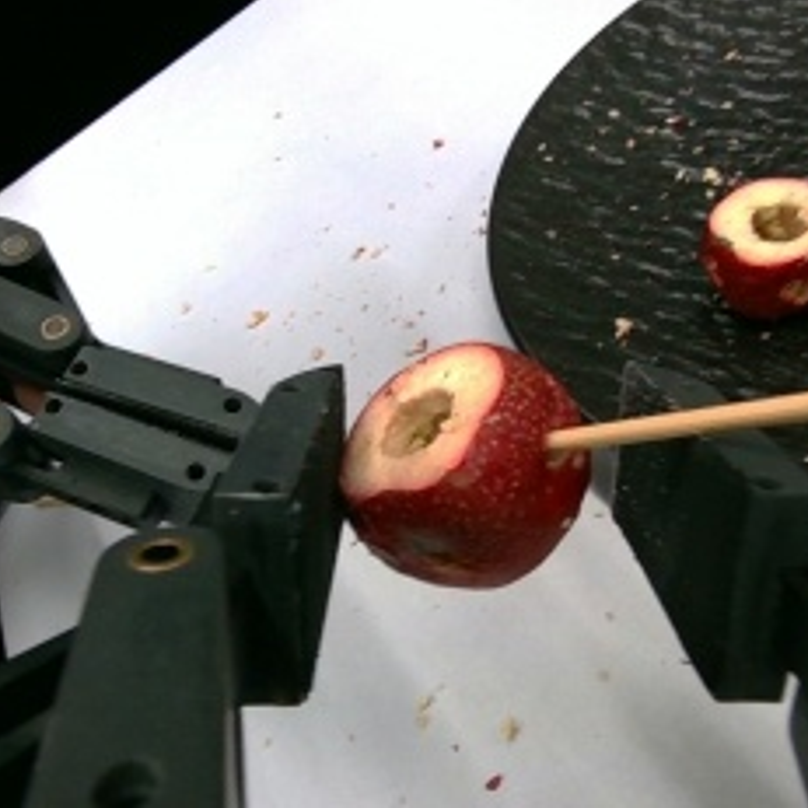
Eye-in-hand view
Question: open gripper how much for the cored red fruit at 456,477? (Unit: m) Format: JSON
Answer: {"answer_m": 0.027}

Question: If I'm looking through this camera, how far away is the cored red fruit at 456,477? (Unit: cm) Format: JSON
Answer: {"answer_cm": 8.2}

